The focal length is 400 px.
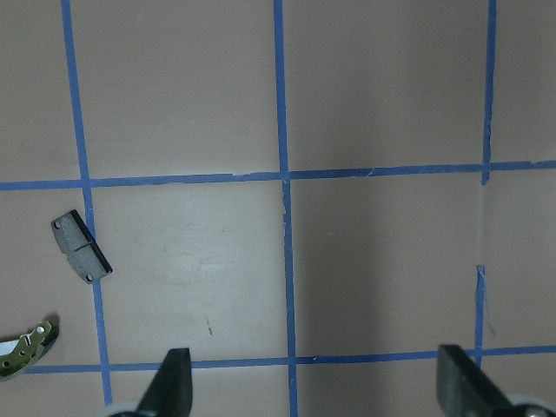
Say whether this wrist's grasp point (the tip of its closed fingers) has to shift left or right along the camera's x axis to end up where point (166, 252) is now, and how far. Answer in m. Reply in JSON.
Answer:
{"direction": "left", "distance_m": 0.153}

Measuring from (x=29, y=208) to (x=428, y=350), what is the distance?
0.527m

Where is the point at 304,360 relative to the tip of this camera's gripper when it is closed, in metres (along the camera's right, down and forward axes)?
(0.019, 0.137, 0.358)

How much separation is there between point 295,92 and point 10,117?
33.6 centimetres

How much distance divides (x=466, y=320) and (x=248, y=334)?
0.279 meters

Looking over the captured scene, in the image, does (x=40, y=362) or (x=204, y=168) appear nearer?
(x=204, y=168)

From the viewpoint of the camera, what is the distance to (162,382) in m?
0.120

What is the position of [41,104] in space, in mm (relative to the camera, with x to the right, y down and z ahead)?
(-279, -123, 469)

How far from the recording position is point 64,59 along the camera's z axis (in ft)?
1.516

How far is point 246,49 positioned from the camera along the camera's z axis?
462mm

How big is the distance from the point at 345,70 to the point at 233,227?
22.7 cm

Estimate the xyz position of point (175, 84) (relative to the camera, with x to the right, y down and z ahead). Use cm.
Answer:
(-12.2, -14.6, 46.7)

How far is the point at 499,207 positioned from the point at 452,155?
8.8 cm

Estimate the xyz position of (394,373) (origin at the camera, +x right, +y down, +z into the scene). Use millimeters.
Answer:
(149, 213, 522)

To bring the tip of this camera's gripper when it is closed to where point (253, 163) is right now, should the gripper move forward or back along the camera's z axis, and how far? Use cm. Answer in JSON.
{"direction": "forward", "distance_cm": 32.1}

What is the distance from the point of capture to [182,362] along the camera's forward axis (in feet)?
0.439

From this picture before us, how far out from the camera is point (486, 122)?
476 millimetres

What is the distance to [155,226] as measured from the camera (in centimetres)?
49.2

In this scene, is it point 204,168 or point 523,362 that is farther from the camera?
point 523,362

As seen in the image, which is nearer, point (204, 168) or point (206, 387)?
point (204, 168)

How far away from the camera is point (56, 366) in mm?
518

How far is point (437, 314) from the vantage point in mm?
511

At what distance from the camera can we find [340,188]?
1.594ft

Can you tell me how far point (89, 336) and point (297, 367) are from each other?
0.269 metres

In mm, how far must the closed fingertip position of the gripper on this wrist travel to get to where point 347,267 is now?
348
